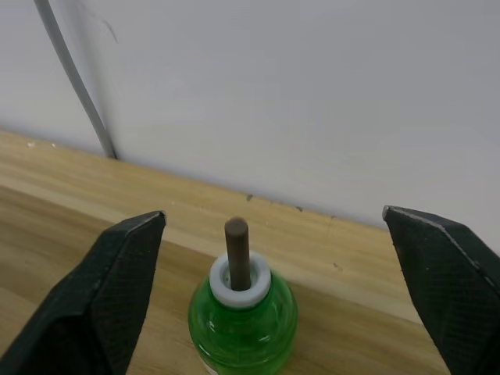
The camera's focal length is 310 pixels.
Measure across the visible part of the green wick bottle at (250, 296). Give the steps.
Actual span ≈ 4.0 cm
Endpoints: (193, 296), (293, 296)
Span in pixels = 293 - 193 = 100 px
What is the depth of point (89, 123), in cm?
24.7
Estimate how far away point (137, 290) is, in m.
0.076
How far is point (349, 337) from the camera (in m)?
0.139
